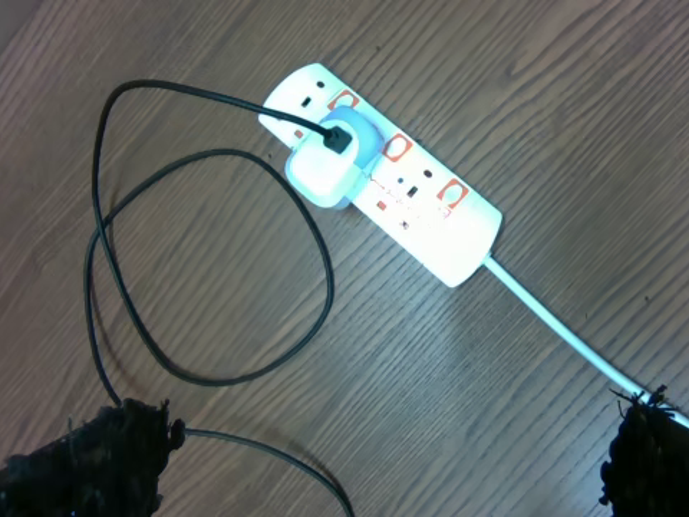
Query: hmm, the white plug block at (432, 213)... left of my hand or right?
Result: right
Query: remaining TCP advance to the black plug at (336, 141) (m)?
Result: 0.236 m
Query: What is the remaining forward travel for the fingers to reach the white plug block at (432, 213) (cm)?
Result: 24.8 cm
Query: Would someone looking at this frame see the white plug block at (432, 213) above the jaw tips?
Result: yes
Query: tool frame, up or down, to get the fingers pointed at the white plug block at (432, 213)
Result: down
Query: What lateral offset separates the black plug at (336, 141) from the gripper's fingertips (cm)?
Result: left 4.0 cm
